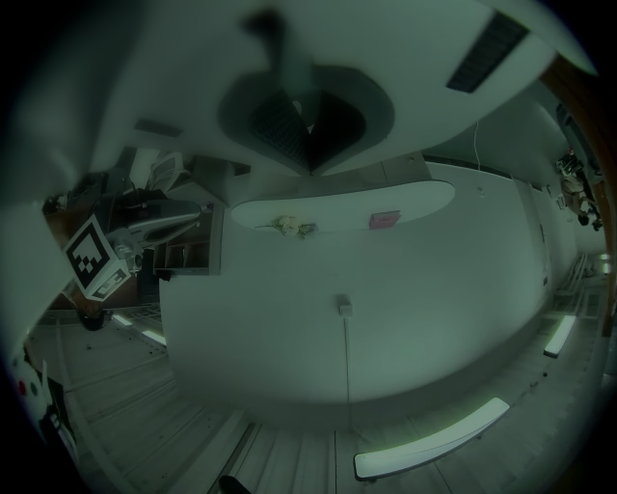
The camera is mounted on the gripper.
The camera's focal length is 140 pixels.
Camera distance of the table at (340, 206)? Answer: Approximately 71.0 centimeters.
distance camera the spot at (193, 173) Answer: Approximately 90.1 centimeters.
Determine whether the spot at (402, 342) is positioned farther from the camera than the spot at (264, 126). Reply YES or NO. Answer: YES.
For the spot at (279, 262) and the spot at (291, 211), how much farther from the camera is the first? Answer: Approximately 44.9 centimeters.
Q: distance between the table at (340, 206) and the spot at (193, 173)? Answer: Approximately 115.0 centimeters.
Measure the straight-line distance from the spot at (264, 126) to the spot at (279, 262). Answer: Approximately 115.1 centimeters.
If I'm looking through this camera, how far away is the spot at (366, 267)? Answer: Approximately 109.8 centimeters.
